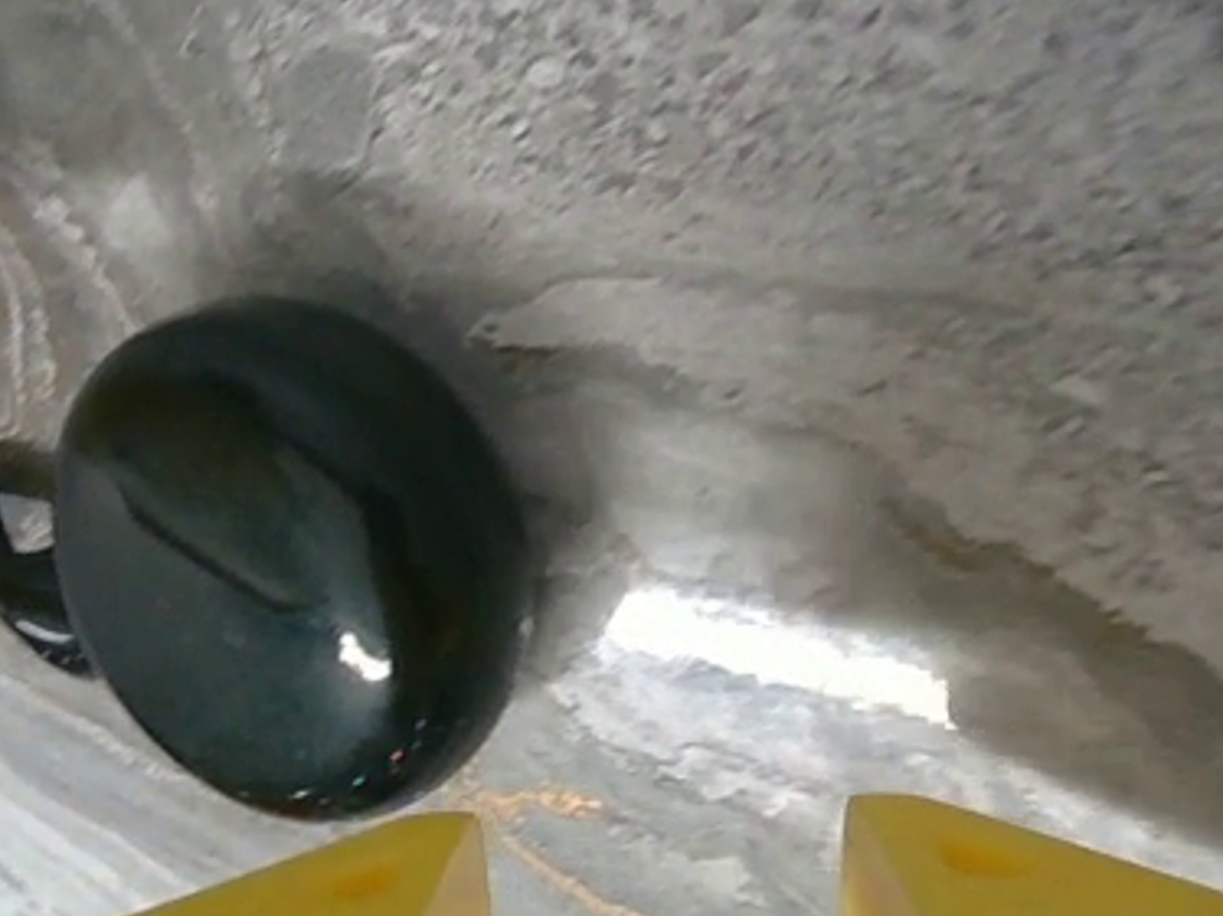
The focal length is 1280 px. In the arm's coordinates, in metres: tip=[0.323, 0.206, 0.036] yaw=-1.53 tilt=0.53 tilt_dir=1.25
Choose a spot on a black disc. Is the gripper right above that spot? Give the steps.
Black disc: pixel (292, 538)
Going straight down, the gripper lands at: (778, 724)
Gap right in the image ≈ -0.033 m
Gap up in the image ≈ 0.019 m
Image right, in the arm's axes = (cos(yaw), sin(yaw)) = (cos(-1.53), sin(-1.53)) = (0.041, -0.999)
Image up, in the arm's axes = (-sin(yaw), cos(yaw)) = (0.999, 0.041)
Move = gap right * image right + gap up * image up = -0.033 * (0.041, -0.999) + 0.019 * (0.999, 0.041) = (0.018, 0.034) m
Goal = tip + move = (0.323, 0.206) + (0.018, 0.034) = (0.341, 0.240) m
Distance to move = sqrt(0.018^2 + 0.034^2) = 0.038 m
Lined up (within 0.02 m)? 0.038 >= 0.02, so no
